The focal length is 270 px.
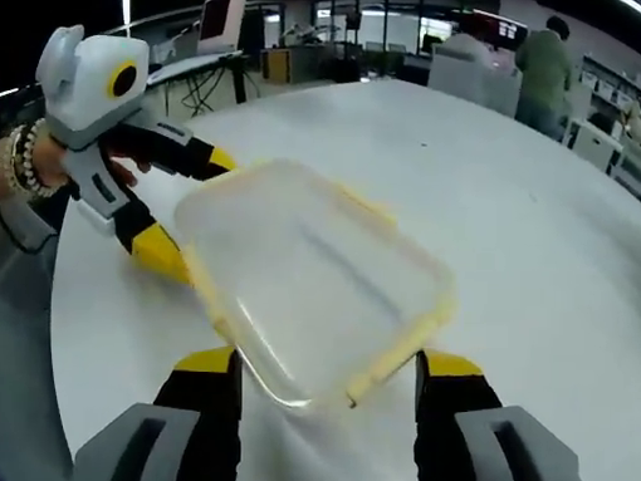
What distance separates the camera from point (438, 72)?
104.1 cm

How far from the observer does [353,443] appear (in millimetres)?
122

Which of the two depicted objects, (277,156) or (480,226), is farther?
(277,156)

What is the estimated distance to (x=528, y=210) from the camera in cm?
28.2

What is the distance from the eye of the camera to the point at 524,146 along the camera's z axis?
1.556ft

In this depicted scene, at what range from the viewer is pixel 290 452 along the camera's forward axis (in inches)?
4.65

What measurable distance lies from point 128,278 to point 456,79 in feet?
4.69

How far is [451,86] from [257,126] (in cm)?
109.0

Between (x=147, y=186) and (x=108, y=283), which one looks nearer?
(x=108, y=283)

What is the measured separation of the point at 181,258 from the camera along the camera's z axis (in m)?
0.14

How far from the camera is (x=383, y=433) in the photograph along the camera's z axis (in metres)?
0.12

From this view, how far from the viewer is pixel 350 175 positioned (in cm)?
33.2

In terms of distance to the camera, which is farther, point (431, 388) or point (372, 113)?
point (372, 113)

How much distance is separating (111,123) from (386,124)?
0.47 meters

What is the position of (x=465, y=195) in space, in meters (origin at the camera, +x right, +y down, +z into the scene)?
(0.185, -0.057, 0.301)

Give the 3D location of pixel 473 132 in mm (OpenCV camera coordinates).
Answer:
(345, -243, 495)

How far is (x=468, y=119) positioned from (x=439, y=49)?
1630 mm

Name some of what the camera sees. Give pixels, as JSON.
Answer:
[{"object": "container", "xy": [313, 281]}]
